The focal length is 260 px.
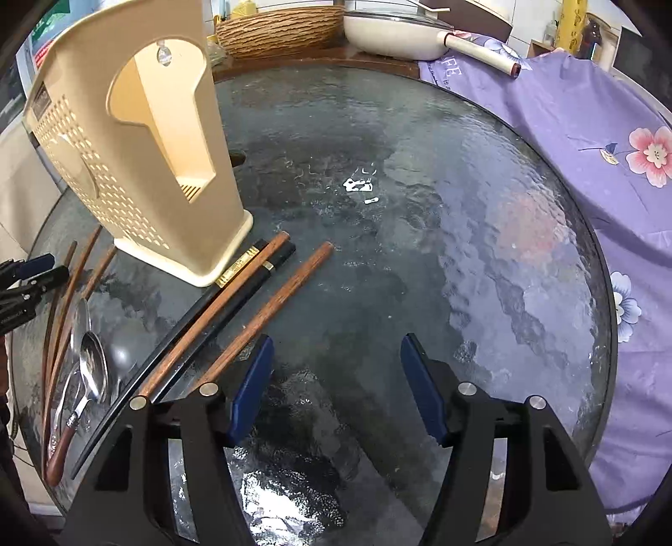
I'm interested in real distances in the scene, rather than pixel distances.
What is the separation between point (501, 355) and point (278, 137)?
0.274 meters

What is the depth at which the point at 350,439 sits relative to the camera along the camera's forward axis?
0.105m

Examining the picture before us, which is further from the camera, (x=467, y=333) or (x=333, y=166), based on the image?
(x=333, y=166)

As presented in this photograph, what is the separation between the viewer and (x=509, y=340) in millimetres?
128

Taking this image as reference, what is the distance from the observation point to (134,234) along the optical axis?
0.127 metres

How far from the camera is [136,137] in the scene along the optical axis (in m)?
0.065

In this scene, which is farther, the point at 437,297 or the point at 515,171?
the point at 515,171

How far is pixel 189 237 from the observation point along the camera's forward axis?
0.119m

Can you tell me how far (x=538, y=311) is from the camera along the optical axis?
0.136 metres

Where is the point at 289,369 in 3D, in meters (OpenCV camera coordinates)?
(-0.024, 0.050, 0.124)

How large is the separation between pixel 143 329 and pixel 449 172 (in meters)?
0.275

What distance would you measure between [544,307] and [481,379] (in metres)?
0.078

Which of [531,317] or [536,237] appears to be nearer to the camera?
[531,317]

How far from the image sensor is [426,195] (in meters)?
0.191

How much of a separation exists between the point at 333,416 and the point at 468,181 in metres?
0.215

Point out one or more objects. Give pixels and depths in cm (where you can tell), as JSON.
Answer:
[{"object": "glass tabletop", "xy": [420, 210]}, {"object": "cream utensil holder", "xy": [139, 168], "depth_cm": 7.3}]

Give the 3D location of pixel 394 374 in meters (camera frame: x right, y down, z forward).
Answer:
(0.030, 0.053, 0.122)

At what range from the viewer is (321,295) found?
0.481 feet
